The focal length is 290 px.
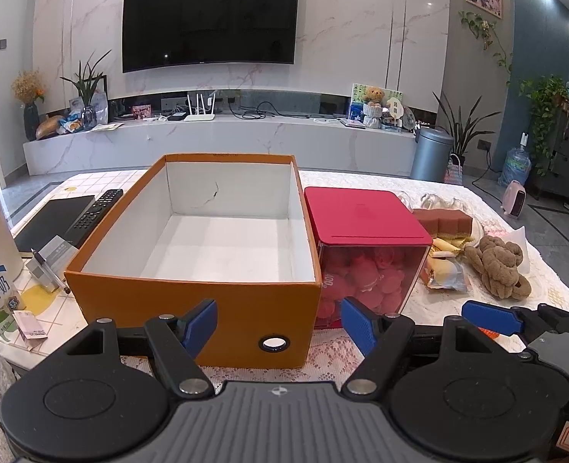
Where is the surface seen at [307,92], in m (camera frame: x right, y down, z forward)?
(0.157, -0.935, 1.752)

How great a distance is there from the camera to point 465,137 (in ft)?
6.12

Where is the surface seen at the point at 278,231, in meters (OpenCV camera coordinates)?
(-0.009, 0.000, 0.425)

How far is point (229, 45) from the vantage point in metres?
1.47

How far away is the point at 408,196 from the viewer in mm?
619

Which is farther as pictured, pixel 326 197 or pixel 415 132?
pixel 415 132

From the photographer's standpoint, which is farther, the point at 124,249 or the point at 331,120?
the point at 331,120

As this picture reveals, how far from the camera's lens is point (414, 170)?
1.72m

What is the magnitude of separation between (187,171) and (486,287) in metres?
0.49

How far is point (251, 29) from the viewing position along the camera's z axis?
1.42m

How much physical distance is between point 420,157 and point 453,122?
1.584ft

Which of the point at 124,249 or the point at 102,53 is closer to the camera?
the point at 124,249

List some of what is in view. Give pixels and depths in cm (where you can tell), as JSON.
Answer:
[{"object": "brown sponge", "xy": [444, 220], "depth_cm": 38.5}, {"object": "brown plush toy", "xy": [496, 266], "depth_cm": 32.0}, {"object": "open orange box", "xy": [186, 309]}, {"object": "remote", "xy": [94, 213], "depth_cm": 43.0}, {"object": "black notebook", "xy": [52, 224], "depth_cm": 39.2}, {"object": "red lid", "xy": [366, 224], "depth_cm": 25.4}]

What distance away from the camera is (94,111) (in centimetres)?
156.8

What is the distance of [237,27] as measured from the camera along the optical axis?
1403 millimetres

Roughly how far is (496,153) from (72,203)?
282.7cm

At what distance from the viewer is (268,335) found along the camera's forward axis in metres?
0.21

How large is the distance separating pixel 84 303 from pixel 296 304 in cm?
17.3
